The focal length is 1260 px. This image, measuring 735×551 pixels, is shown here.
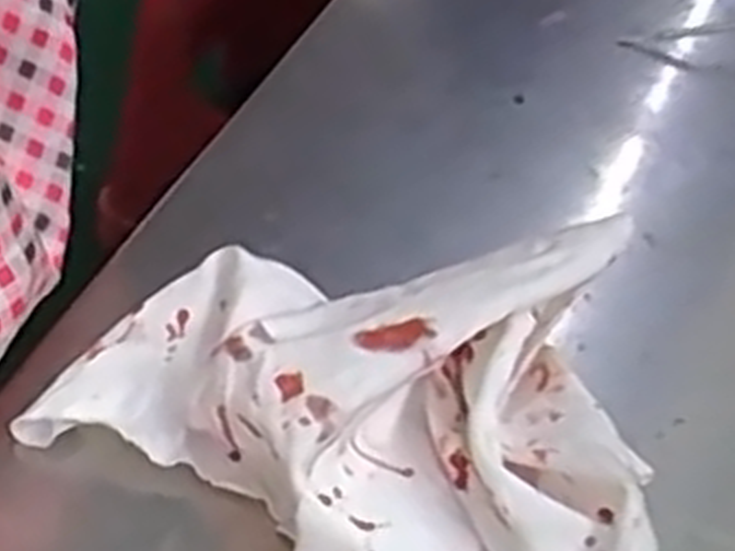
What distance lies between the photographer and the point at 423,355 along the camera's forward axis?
0.927ft

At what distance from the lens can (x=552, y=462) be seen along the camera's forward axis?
278 mm

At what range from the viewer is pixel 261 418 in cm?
27.5

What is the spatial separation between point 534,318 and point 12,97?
0.139 metres

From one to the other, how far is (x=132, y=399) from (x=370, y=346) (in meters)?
0.063

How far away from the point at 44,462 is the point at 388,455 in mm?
86

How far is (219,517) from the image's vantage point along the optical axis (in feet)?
0.986

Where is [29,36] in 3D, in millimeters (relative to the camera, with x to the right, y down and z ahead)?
(-83, -59, 308)

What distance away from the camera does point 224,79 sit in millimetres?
1148

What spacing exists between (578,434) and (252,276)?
96mm

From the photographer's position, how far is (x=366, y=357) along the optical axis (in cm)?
28.3

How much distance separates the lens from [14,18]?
12.02 inches

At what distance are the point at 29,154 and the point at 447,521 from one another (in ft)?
0.454

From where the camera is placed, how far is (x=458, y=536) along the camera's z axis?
27.8 centimetres

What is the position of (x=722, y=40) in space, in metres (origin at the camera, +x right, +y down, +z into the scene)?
(0.128, -0.085, 0.488)

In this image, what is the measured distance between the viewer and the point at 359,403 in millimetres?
276

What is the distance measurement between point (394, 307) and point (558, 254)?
43 millimetres

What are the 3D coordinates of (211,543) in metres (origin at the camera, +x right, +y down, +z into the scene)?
(-0.037, 0.064, 0.296)
